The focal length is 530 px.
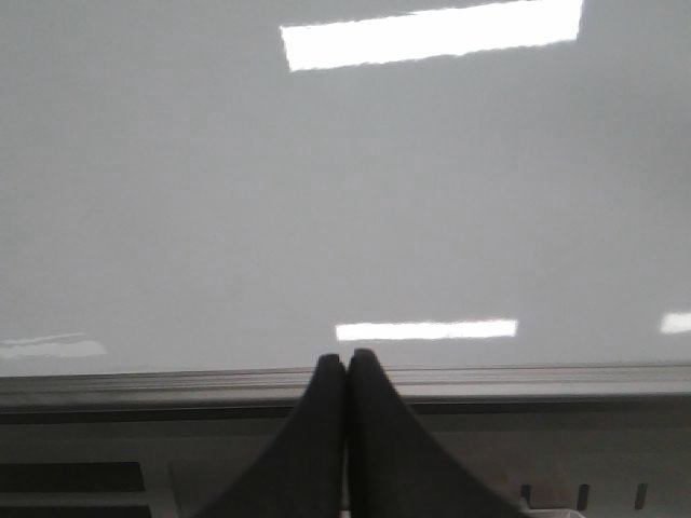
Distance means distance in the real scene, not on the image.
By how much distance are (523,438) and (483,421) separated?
1.74 inches

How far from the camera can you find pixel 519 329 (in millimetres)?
312

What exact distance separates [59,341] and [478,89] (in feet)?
1.001

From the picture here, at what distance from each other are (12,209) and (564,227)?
35.1cm

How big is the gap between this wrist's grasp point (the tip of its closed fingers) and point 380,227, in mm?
215

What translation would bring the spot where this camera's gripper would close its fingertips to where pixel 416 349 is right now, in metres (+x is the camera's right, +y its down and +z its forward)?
(0.039, 0.028, 0.197)

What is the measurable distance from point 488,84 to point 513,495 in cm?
29.0

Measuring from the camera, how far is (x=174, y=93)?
1.152 ft

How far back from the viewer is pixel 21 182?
0.351 m

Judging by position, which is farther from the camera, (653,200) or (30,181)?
(30,181)

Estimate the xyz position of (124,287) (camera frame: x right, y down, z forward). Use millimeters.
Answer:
(-141, 25, 333)

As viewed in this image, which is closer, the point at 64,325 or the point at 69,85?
the point at 64,325

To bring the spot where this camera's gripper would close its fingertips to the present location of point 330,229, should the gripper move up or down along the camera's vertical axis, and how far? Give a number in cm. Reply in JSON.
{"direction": "up", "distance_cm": 4.3}

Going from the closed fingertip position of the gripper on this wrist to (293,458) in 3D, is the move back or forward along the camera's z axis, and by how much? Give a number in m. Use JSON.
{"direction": "back", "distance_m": 0.043}

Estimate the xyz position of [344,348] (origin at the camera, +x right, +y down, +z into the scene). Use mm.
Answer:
(-3, 60, 317)

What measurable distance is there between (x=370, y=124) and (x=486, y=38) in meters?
0.092

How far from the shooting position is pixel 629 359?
30.6cm

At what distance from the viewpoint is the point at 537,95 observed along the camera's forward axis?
0.332 m

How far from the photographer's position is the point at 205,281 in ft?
1.081

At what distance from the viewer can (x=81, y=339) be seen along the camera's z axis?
0.329 m

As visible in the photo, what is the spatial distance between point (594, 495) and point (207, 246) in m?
0.323

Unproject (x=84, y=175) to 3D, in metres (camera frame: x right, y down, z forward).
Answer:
(-0.173, -0.047, 0.348)

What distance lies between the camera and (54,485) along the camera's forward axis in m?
0.392

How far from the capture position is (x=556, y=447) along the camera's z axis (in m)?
0.347
